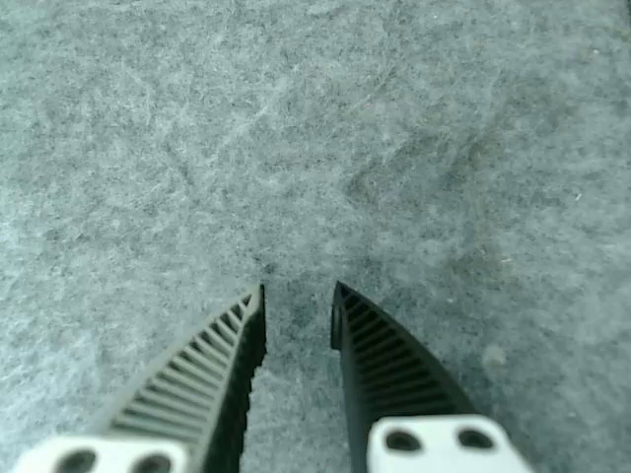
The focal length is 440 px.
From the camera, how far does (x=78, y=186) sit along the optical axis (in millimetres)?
163

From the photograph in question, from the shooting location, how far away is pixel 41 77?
17.5 centimetres

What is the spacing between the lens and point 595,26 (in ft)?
0.532

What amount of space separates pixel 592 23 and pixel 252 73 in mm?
126

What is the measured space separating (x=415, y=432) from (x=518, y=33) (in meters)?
0.149

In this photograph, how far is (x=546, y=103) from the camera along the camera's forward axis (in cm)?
15.6

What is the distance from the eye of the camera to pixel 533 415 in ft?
0.442

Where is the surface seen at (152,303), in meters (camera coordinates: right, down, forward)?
(-0.055, 0.021, 0.151)

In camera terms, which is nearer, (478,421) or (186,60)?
(478,421)

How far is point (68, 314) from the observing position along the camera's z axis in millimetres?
153

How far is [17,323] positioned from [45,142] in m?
0.067

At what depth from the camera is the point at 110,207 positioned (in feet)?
0.525

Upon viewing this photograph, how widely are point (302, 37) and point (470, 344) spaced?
0.408 ft

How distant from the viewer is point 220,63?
0.169m

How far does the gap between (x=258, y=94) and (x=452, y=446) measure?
133mm

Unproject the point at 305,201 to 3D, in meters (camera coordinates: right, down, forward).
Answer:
(-0.003, -0.013, 0.154)

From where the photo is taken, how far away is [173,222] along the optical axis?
0.154m

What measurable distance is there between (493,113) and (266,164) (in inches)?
3.17

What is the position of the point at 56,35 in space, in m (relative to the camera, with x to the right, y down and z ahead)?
(-0.103, -0.082, 0.178)

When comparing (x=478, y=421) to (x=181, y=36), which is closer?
(x=478, y=421)
